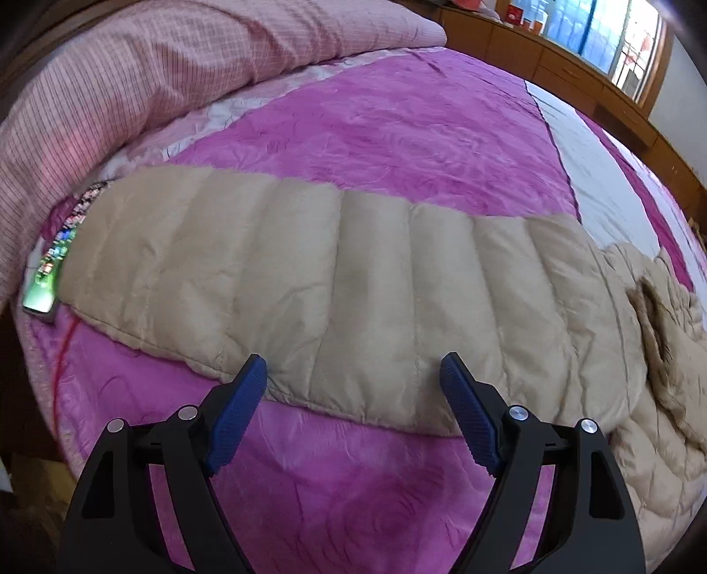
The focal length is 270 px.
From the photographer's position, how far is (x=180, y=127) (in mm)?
237

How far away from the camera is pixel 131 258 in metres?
0.118

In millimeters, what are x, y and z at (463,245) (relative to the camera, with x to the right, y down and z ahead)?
(74, -29, 167)

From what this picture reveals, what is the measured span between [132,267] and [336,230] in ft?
0.398

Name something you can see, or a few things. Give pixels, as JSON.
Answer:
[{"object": "rolled pink checked quilt", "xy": [133, 88]}, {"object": "remote control", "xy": [58, 261]}]

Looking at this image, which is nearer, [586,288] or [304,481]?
[304,481]

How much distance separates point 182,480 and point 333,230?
0.454 feet

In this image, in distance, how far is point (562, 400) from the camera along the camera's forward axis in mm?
104

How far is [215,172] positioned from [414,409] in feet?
0.626

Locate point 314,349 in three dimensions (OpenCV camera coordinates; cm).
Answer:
(-1.6, 2.6, 11.6)

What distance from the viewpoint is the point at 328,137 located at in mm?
245

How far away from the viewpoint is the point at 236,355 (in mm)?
111

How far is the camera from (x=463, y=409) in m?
0.086

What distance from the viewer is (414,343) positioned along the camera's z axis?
123 mm

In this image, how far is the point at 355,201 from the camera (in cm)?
17.4

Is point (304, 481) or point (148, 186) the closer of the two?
point (304, 481)

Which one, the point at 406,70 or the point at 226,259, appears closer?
the point at 226,259

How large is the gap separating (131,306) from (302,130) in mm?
237
